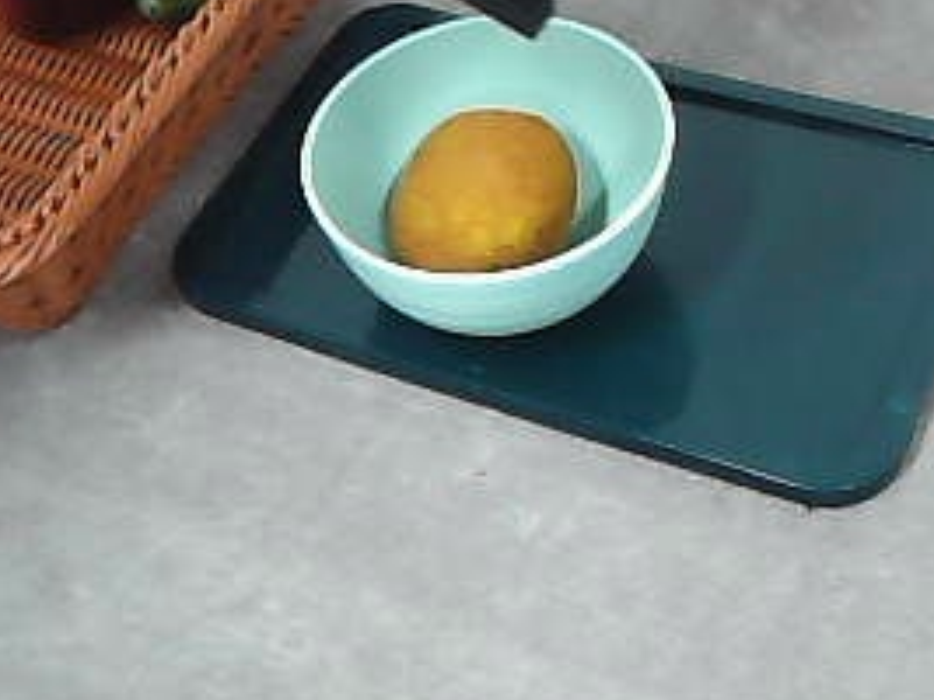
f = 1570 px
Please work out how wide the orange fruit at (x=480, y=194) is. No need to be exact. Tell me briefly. Somewhere near 6 cm.
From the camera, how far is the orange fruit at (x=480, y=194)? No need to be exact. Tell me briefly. 50 cm or so.
